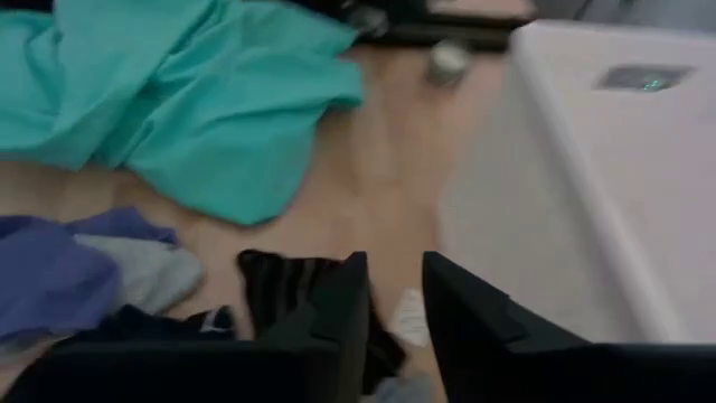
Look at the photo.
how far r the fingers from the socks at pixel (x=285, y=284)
around 25.3 cm
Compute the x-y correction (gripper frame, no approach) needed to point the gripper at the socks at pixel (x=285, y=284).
left 8.1 cm / down 13.7 cm
